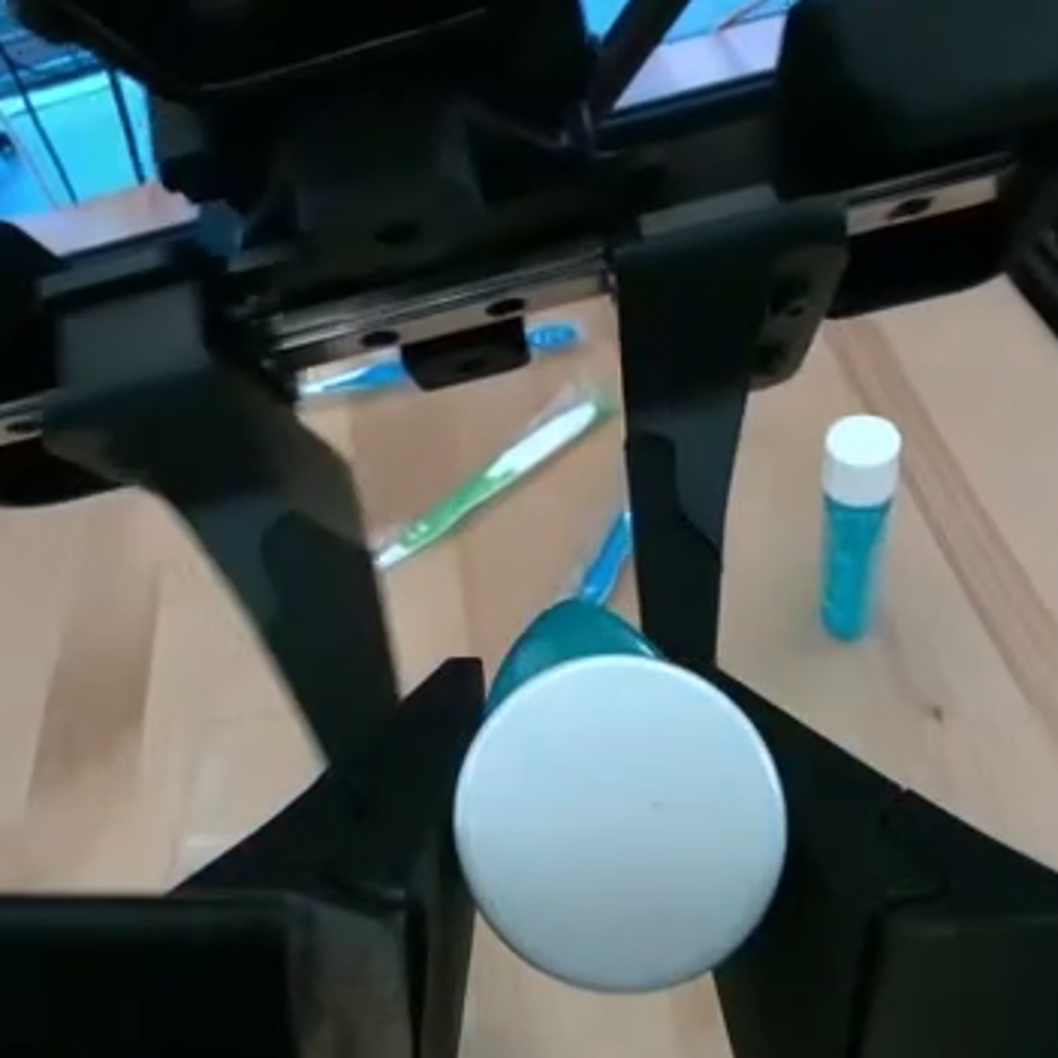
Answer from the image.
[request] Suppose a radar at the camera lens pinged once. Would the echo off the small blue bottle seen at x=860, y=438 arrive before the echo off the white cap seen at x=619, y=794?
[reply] no
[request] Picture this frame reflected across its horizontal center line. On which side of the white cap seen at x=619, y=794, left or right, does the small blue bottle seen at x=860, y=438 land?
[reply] right
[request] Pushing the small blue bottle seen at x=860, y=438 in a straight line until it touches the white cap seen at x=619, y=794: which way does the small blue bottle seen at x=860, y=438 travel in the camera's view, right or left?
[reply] left
